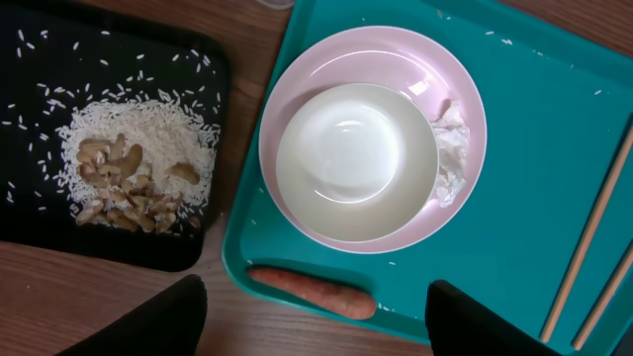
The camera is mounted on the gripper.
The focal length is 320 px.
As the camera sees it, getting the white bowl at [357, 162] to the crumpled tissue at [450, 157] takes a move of 3 in to the right, 0 in up and 1 in back.
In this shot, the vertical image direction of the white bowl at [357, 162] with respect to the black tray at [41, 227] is up.
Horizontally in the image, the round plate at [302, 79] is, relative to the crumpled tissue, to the left.
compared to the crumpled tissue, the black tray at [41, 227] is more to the left in this shot.
